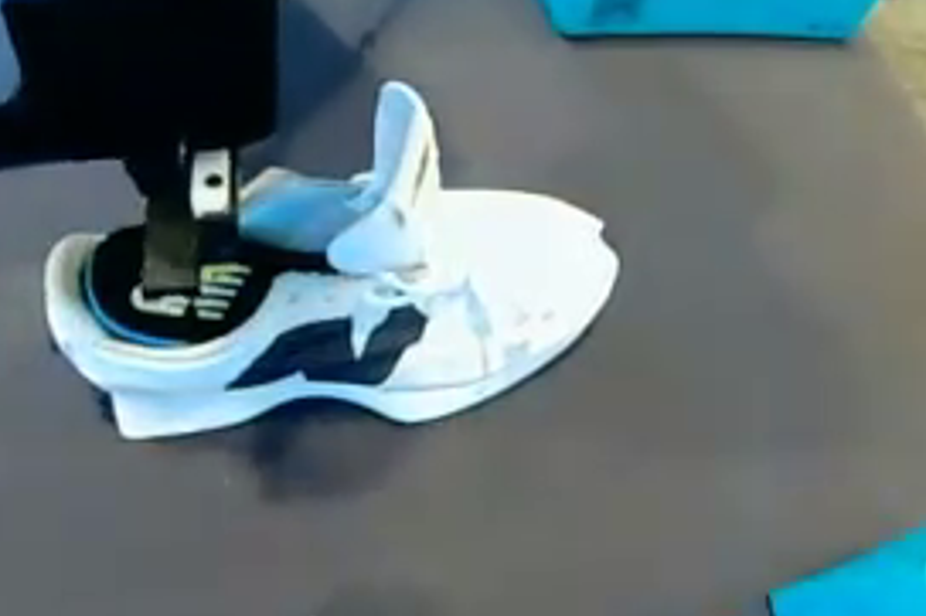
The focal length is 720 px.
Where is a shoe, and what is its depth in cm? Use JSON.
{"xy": [389, 294], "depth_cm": 31.8}
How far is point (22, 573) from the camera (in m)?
0.359
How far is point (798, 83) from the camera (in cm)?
47.2
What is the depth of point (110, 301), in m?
0.296
